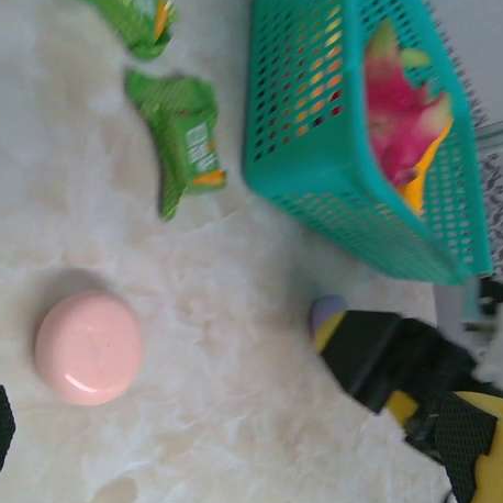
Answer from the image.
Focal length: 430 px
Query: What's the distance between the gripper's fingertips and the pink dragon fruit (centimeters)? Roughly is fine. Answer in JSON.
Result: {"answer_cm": 32}
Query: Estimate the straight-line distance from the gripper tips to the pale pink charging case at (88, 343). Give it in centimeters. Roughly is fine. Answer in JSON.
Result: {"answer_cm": 10}
